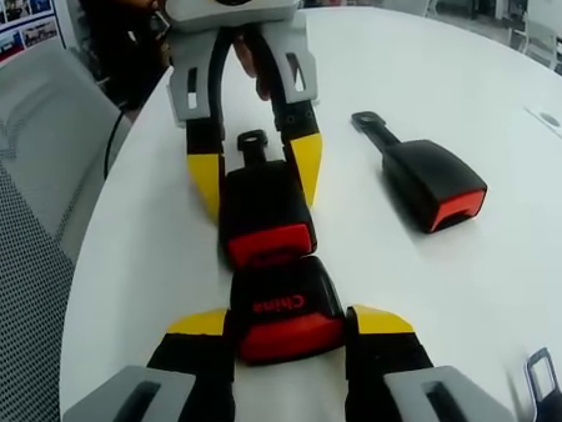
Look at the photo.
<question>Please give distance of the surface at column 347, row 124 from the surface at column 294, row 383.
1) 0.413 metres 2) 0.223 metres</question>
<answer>2) 0.223 metres</answer>
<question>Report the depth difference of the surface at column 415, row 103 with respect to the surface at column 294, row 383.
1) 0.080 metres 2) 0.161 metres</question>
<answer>2) 0.161 metres</answer>
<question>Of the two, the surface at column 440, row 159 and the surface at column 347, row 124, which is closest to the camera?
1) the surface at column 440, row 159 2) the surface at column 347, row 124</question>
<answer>1) the surface at column 440, row 159</answer>
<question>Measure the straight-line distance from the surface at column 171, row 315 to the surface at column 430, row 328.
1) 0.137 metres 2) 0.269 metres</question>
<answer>1) 0.137 metres</answer>
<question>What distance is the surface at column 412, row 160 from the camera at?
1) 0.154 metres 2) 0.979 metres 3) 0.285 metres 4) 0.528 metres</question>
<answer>1) 0.154 metres</answer>
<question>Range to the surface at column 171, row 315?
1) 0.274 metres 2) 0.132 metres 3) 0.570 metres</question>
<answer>2) 0.132 metres</answer>
